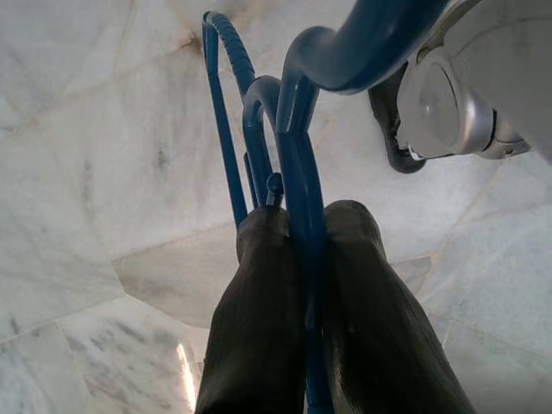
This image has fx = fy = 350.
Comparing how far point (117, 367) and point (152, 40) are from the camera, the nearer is point (152, 40).
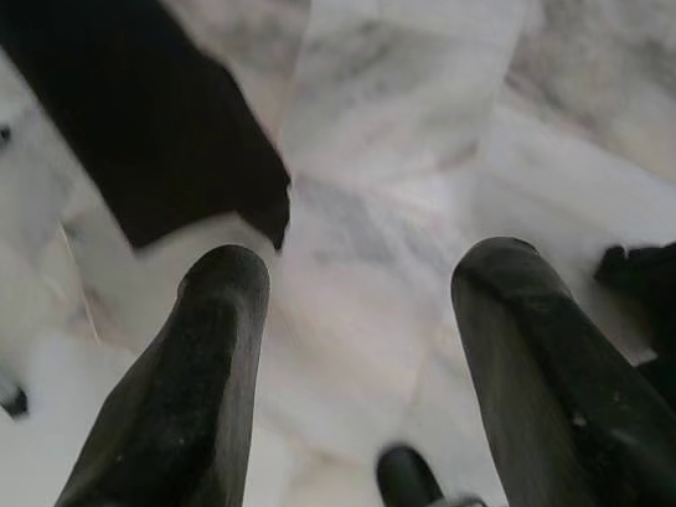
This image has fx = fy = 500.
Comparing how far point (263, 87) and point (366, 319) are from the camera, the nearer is point (366, 319).
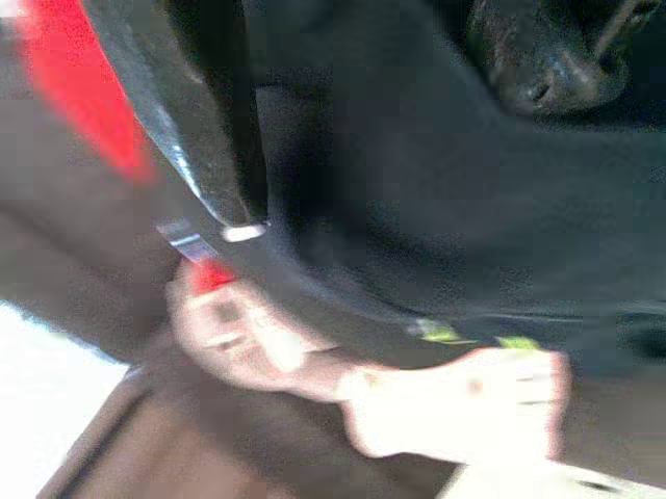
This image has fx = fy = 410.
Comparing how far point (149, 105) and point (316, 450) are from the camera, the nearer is point (149, 105).
